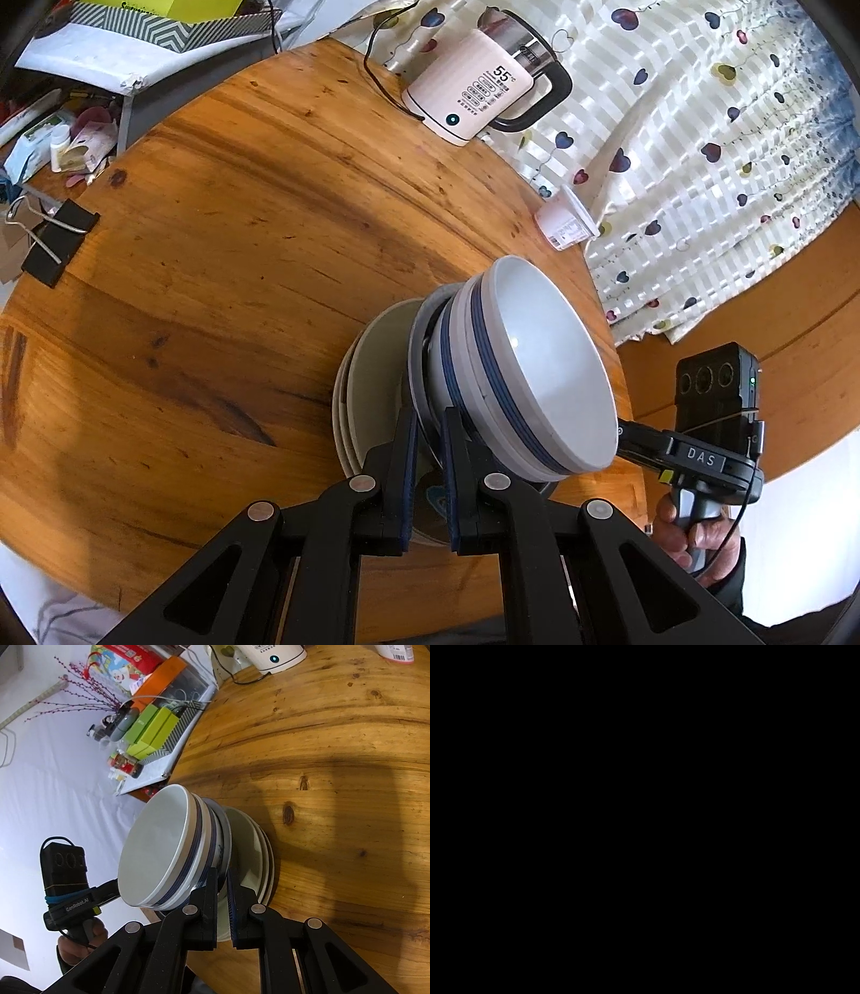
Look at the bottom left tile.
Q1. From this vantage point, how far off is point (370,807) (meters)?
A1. Close to 0.116 m.

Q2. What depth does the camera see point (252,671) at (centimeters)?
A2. Depth: 40.8 cm.

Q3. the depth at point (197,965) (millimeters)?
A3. It's about 172 mm away.

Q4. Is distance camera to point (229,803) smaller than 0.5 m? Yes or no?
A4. yes

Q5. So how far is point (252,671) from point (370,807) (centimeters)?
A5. 52.7 cm

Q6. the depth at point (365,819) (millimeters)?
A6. Approximately 116 mm.

